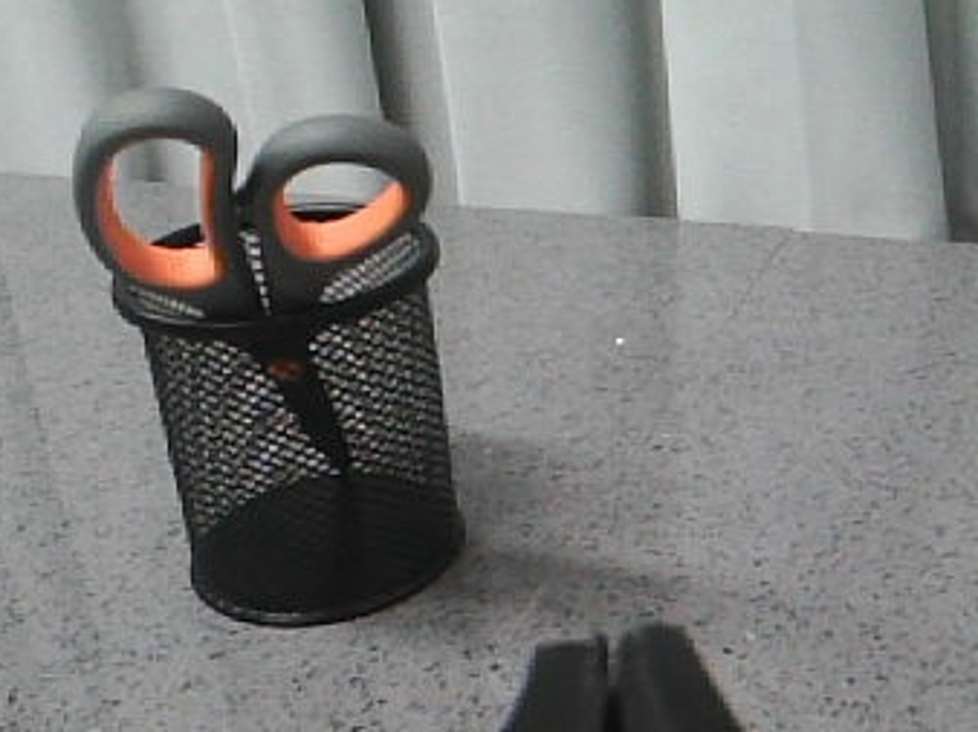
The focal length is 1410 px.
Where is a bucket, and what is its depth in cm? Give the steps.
Pixel: (305, 447)
Edge pixels: (171, 462), (444, 411)
Apparent size = sqrt((444 - 171)^2 + (462 - 411)^2) = 278 px
Actual size ≈ 7.6 cm
Depth = focal length * actual size / apparent size = 1410 * 7.6 / 278 = 38.5 cm
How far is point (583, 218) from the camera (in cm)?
69.1
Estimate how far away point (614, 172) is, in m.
0.714
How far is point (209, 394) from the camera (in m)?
0.365
